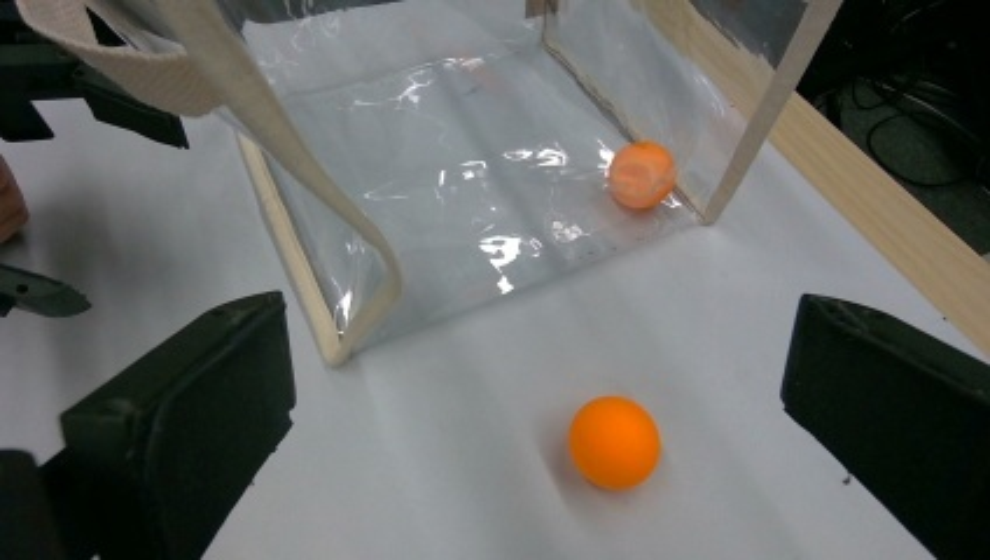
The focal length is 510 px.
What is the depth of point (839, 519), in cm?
23.4
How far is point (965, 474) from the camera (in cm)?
6.1
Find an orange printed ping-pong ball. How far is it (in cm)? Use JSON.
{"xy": [640, 169], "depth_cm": 29.3}
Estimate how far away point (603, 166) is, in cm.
34.0
